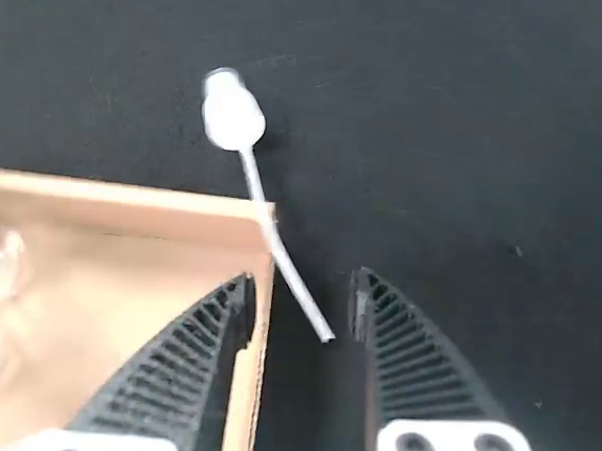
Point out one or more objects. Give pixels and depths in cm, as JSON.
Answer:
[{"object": "table", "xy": [472, 108], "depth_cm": 23.5}]

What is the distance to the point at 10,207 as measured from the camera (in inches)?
7.90

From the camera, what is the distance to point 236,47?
0.805 feet

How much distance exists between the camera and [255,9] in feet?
0.818

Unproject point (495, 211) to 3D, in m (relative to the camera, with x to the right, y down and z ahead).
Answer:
(0.093, -0.007, 0.225)

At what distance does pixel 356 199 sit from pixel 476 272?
2.59 inches

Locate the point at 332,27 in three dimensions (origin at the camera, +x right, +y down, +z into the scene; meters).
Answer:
(0.016, -0.102, 0.247)

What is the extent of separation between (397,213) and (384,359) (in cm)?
13.4

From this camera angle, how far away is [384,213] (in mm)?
227

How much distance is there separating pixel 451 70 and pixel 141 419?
21.9 cm

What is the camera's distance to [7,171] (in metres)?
0.229

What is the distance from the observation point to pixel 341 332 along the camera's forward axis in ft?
0.694

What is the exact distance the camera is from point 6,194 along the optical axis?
0.188m

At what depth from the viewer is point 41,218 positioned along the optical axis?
0.209 m

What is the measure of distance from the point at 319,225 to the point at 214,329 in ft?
0.393
